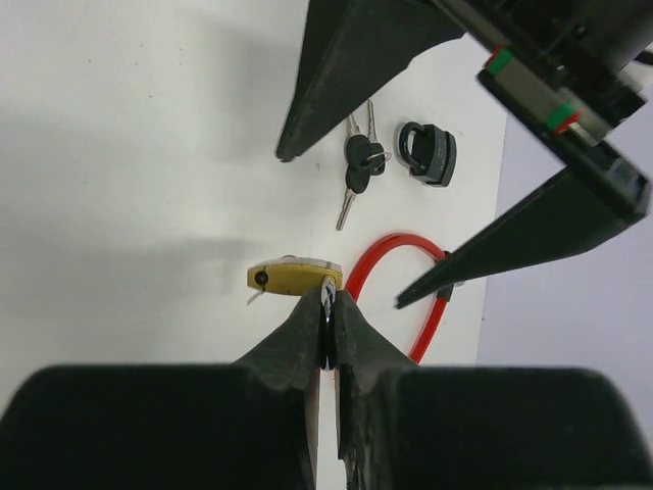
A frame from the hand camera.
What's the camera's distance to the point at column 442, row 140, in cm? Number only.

40.4

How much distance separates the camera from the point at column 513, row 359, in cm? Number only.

63.2

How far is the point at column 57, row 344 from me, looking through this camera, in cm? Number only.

17.4

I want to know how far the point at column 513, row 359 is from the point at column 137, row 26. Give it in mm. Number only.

652

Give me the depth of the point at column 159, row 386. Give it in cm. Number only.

3.4

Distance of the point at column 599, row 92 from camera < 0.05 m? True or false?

false

